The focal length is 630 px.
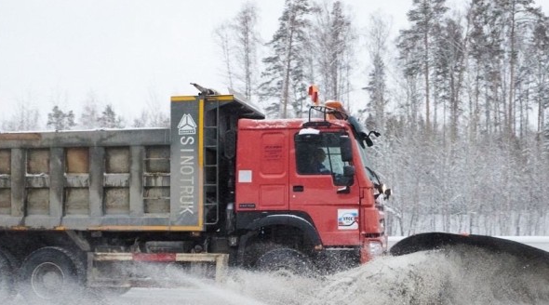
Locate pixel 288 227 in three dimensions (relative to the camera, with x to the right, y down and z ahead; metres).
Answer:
(0.20, 1.03, 8.58)

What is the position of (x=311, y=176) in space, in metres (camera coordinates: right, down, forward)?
(0.50, 0.32, 8.52)

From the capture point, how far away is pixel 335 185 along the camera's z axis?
27.7 feet

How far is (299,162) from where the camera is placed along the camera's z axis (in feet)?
28.2

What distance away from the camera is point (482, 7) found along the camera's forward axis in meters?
36.9

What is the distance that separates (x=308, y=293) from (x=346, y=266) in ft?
2.44

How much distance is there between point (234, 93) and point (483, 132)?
28.6 meters

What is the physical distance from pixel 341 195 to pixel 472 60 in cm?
3122

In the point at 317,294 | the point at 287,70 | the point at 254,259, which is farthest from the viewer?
the point at 287,70

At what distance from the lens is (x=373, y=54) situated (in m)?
37.2

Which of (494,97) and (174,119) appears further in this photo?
(494,97)

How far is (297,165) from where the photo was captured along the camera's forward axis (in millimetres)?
8574

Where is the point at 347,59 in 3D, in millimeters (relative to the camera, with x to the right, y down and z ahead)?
(4231, -5398, 36483)

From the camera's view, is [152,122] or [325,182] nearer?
[325,182]

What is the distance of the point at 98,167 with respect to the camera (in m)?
8.96

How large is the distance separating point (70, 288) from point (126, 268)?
872 mm

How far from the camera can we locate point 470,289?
8.10m

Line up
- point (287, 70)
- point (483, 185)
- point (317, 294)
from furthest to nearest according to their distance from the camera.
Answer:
point (287, 70), point (483, 185), point (317, 294)

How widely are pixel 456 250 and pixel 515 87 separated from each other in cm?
3238

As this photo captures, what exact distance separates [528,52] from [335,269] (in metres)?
34.4

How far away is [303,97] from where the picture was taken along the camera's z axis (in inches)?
1333

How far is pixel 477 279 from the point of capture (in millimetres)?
8272
